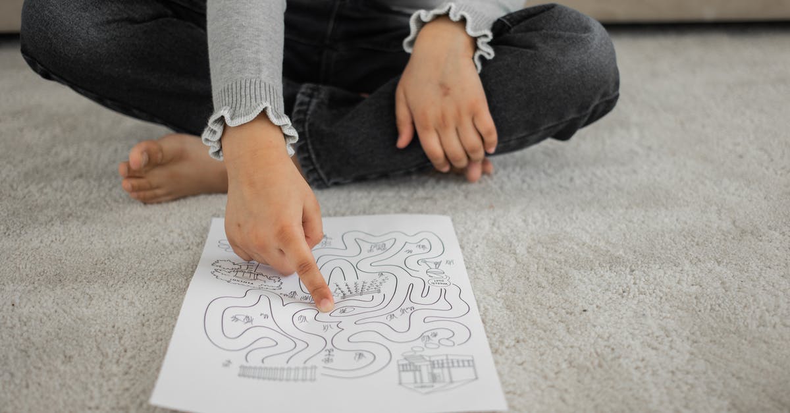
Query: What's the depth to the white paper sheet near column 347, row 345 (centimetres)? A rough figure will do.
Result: Approximately 53 centimetres.
